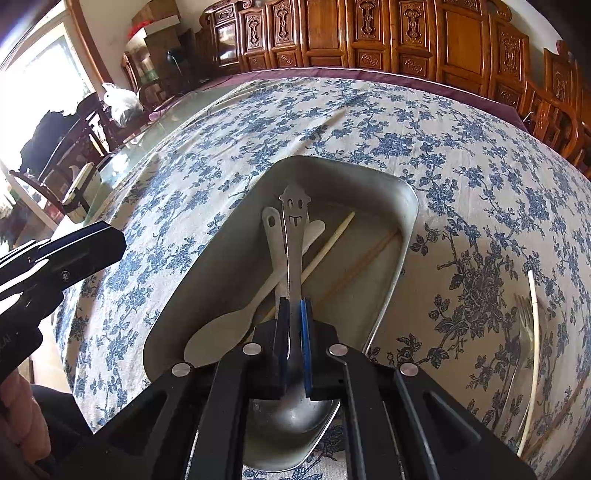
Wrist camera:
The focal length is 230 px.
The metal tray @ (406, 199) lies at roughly 149 mm from the camera.
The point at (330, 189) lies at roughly 195 mm from the camera.
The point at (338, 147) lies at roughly 269 mm from the camera.
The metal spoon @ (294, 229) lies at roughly 147 mm from the camera.
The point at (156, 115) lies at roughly 1063 mm from the camera.
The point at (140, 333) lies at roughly 180 mm from the camera.
